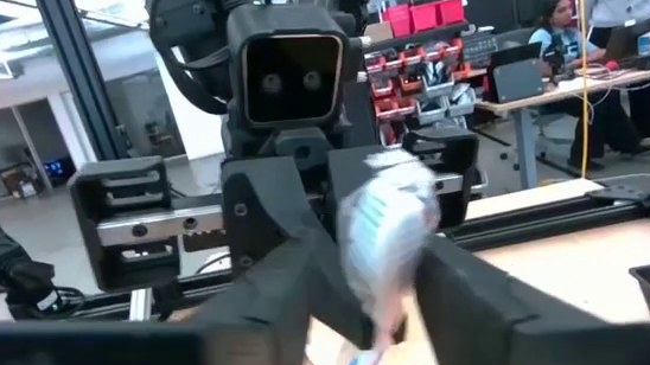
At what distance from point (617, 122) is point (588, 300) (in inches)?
120.20

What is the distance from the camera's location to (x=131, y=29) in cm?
406.1

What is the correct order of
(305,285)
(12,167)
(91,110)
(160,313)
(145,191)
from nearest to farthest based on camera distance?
(305,285), (145,191), (91,110), (160,313), (12,167)

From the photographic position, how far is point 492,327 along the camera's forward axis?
63 mm

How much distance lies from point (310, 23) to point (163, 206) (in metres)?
0.104

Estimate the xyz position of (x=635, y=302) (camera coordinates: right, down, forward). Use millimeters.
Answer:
(323, 125, 398)

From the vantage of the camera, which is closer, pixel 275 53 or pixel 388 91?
pixel 275 53

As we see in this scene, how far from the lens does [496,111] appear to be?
1.958 metres

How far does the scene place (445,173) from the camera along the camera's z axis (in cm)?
20.1

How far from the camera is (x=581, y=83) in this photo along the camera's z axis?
76.25 inches

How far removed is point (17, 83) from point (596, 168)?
5.582m

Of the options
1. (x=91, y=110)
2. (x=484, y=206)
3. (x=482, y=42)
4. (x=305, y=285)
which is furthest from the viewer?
(x=482, y=42)

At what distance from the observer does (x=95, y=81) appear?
1.669 feet

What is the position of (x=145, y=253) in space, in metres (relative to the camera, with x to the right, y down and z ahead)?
(-0.081, 0.032, 0.171)

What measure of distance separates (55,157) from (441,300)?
17.333ft

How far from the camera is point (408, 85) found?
6.855 feet

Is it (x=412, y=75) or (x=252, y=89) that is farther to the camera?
(x=412, y=75)

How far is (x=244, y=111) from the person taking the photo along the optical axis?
0.179 metres

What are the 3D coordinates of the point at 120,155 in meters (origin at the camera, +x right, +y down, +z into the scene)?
(-0.288, -0.038, 0.535)

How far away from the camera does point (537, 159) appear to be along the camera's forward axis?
3190 mm

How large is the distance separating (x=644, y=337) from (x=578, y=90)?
2235 millimetres

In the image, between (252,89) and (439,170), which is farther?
(439,170)

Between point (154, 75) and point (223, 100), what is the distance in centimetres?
442.0
